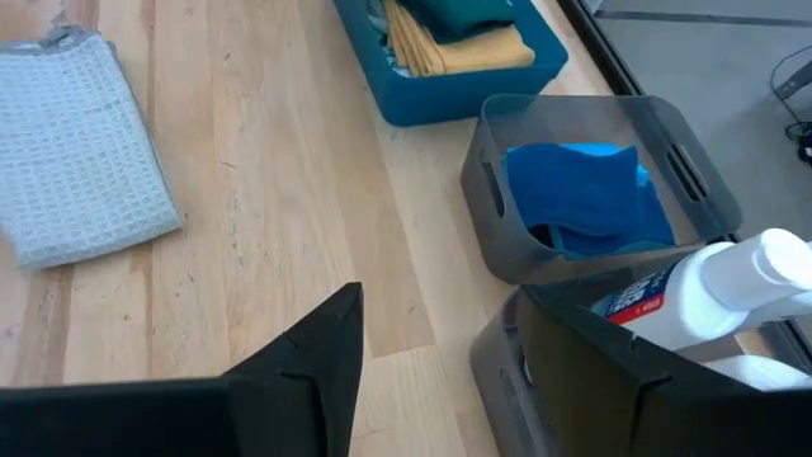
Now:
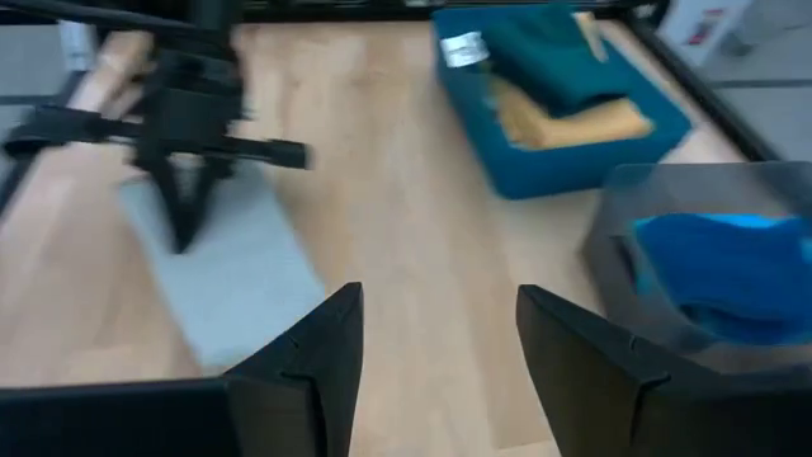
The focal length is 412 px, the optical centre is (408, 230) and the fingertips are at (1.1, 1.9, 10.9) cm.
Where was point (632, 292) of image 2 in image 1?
[499, 215]
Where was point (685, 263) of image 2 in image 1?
[543, 188]
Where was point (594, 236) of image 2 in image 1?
[468, 163]
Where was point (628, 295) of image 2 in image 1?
[496, 218]
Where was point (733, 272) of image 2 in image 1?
[581, 195]
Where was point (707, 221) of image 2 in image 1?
[562, 149]
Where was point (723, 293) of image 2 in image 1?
[571, 214]
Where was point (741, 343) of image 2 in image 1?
[581, 255]
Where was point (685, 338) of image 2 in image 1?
[535, 252]
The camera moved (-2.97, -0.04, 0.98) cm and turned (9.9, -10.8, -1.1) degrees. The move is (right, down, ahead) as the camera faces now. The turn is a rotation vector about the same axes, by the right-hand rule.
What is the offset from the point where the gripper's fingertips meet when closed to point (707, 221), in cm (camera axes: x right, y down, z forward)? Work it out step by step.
Match in image 1: (562, 149)
Lens distortion: small
Without the rotation = (562, 149) rotated by (-9.9, 10.8, 1.1) degrees = (655, 221)
Parallax in x = 655 − 707 = -52 px
Pixels from centre = 655 − 408 = 247 px
Depth = (focal length × move right − pixels from centre × move ahead) ÷ parallax = (412 × (-2.97) − 247 × 0.98) ÷ (-52) = (-1223.64 − 242.06) ÷ (-52) = -1465.7 ÷ (-52) = 28.2 cm
Right of the camera ≈ 20.8 cm
Down from the camera ≈ -0.6 cm
Offset = (right, down, depth) − fingertips = (20.8, -0.6, 28.2) − (1.1, 1.9, 10.9) = (19.7, -2.5, 17.3) cm
If I closed now, would that point be between the fingertips? no
